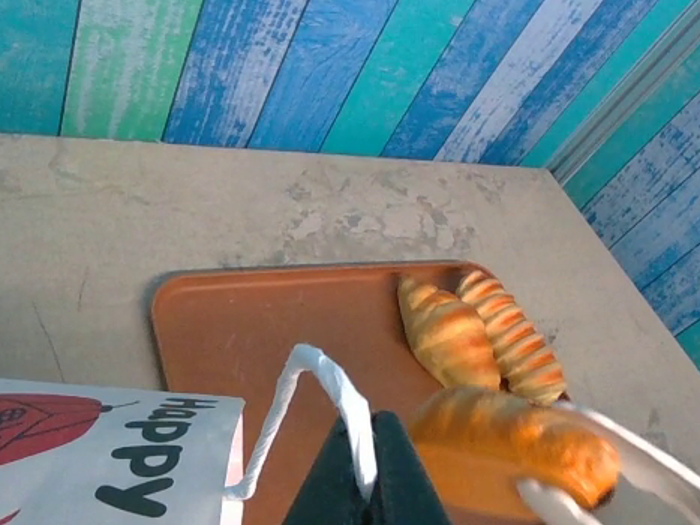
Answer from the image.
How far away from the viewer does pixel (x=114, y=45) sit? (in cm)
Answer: About 48.9 cm
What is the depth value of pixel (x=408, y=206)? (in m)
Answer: About 0.682 m
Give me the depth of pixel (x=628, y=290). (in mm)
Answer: About 796 mm
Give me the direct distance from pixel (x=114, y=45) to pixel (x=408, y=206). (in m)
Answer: About 0.350 m
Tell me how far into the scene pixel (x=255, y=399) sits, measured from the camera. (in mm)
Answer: About 436 mm
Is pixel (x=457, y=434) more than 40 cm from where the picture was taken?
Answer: No
